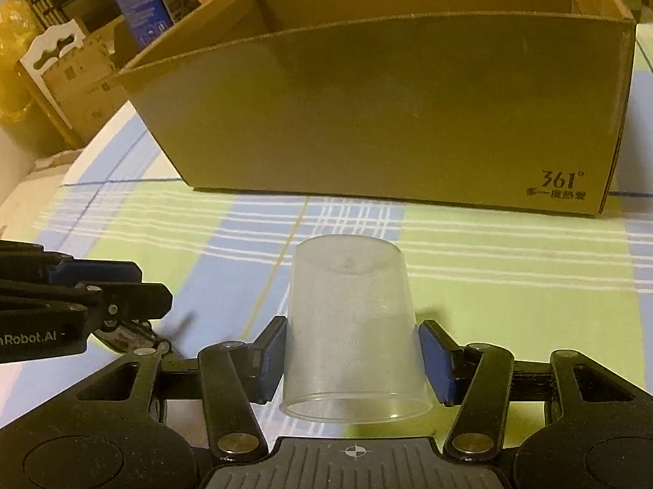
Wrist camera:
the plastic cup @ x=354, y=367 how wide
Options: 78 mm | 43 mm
43 mm
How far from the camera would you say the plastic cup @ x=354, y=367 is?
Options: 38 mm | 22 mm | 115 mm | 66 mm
115 mm
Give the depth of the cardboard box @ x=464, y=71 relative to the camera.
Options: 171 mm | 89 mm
171 mm
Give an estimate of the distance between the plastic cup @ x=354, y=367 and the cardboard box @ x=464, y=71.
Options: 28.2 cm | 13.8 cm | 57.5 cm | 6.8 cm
13.8 cm
